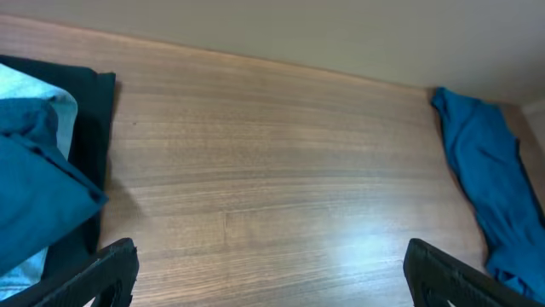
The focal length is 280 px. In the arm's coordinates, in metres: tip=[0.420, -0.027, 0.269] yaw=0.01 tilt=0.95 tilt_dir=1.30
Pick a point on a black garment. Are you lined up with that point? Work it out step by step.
Black garment: at (89, 85)
Going straight down, the gripper lands at: (187, 273)
Offset right in the image ≈ -0.156 m
Offset up in the image ≈ 0.222 m
Image right, in the arm's axes = (cos(yaw), sin(yaw)) = (cos(0.01), sin(0.01)) = (1.000, 0.010)
Image up, in the arm's axes = (-sin(yaw), cos(yaw)) = (-0.010, 1.000)
Move = offset right × image right + offset up × image up = -0.156 × (1.000, 0.010) + 0.222 × (-0.010, 1.000) = (-0.158, 0.220) m
Goal = tip + move = (0.420, -0.027) + (-0.158, 0.220) = (0.262, 0.193) m
Distance to move = √((-0.158)² + 0.220²) = 0.271 m
Lined up (within 0.02 m)? 0.271 ≥ 0.02, so no
